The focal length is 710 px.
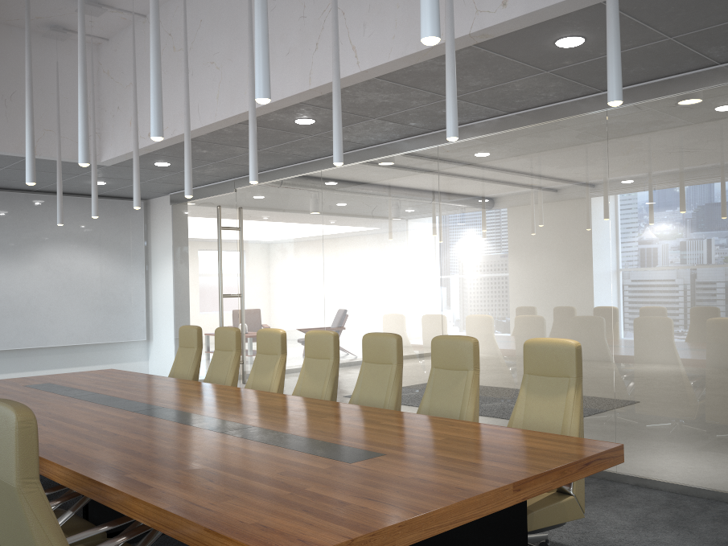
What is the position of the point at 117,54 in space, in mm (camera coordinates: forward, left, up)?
(8796, 3021, 2684)

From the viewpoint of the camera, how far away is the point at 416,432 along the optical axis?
4.35m

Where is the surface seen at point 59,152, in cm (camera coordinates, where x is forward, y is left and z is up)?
(850, 362, 143)

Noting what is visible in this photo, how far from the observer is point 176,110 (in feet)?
25.4

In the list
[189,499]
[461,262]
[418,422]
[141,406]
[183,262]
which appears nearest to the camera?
[189,499]

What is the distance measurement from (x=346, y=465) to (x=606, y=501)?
3187mm

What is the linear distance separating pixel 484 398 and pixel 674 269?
2381mm

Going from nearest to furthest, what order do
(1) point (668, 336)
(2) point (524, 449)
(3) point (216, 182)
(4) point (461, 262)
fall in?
(2) point (524, 449) < (1) point (668, 336) < (4) point (461, 262) < (3) point (216, 182)

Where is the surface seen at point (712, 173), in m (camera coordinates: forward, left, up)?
(5.78, -2.82, 0.81)

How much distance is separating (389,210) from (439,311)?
1.40 meters

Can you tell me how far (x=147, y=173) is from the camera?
10147mm

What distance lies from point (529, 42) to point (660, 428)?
341 centimetres

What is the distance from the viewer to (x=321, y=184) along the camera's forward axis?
9.35 meters

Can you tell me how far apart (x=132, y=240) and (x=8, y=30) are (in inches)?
186

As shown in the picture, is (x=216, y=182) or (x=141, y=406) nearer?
(x=141, y=406)

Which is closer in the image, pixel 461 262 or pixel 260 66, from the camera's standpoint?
pixel 260 66

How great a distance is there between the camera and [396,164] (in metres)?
8.36

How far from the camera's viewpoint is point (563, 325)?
6757 millimetres

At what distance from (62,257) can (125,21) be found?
4795mm

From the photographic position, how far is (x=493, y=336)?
289 inches

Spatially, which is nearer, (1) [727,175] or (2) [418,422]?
(2) [418,422]

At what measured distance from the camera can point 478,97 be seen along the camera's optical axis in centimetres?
652

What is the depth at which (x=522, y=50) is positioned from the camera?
5.25 metres
